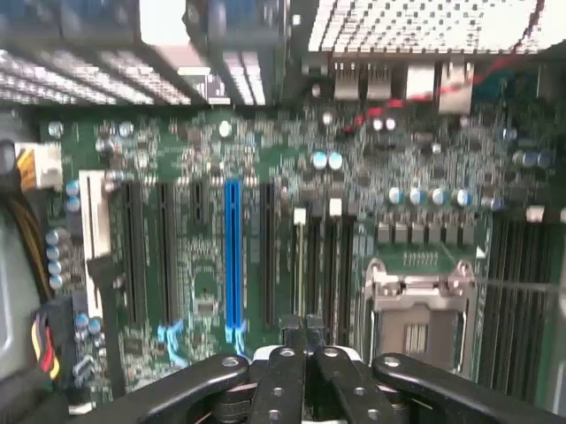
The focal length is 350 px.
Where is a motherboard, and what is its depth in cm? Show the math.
Pixel: (236, 218)
Edges: (47, 256), (489, 247)
Size in the image = √((489 − 47)² + (256 − 247)²) = 442 px
Real size ≈ 27.2 cm
Distance from the camera = focal length × real size ÷ size in the image = 350 × 27.2 ÷ 442 = 21.5 cm
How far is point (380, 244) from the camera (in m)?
0.217
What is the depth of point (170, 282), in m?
0.211
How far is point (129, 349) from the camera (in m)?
0.225
